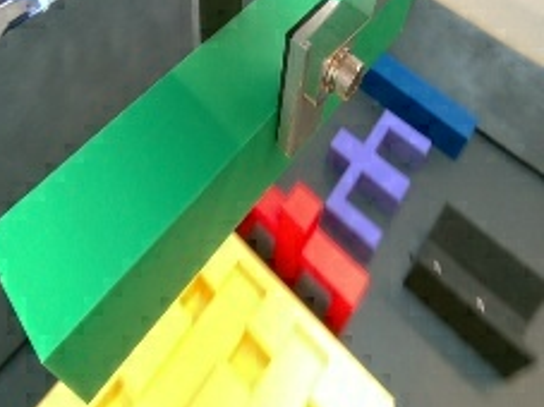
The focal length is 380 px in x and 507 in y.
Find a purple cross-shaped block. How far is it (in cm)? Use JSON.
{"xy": [365, 173], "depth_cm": 46.7}
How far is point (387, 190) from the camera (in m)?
0.46
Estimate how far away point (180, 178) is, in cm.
12.9
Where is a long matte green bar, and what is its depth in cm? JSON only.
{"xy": [94, 254], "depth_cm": 11.6}
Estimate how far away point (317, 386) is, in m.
0.33
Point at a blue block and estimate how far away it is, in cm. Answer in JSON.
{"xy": [449, 125], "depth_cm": 49.6}
